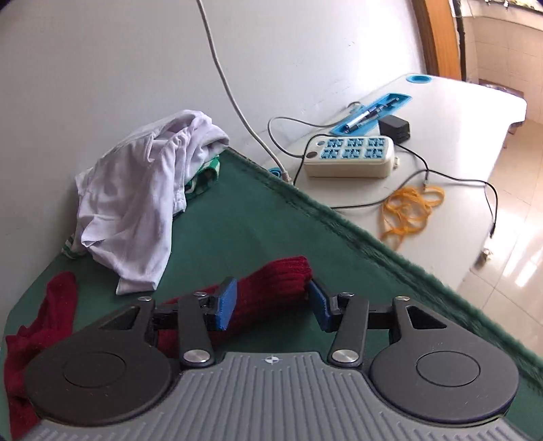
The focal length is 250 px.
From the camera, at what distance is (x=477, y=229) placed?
0.228 m

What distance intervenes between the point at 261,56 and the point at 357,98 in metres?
0.280

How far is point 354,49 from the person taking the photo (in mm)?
478

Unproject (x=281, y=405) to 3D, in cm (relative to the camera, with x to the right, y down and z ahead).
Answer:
(0.1, 3.7, 4.3)

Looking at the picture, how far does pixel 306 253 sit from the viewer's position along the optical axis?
0.186 meters

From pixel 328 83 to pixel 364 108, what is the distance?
105 mm

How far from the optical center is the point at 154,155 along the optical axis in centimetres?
25.1

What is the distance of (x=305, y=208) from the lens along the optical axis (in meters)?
0.221

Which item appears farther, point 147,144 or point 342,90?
point 342,90

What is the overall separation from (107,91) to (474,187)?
0.599 metres

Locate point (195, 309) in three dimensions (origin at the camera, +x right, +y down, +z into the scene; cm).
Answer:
(-2.8, 2.9, 8.2)

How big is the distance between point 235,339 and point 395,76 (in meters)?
0.760

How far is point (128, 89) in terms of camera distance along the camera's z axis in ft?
1.093

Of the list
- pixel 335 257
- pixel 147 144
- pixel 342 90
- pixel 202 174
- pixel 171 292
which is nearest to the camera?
pixel 335 257

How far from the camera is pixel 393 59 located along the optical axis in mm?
541

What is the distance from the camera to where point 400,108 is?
480 mm

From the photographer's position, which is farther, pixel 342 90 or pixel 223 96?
pixel 342 90

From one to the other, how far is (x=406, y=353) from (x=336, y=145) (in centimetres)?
37.9

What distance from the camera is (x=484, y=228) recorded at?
0.224 meters

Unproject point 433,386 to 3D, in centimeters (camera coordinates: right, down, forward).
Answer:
(3.8, 3.8, 4.3)

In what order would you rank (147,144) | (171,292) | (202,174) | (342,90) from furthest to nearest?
(342,90) > (202,174) > (147,144) > (171,292)

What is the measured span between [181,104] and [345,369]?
46.5 centimetres

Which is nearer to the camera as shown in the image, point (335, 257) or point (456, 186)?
point (335, 257)
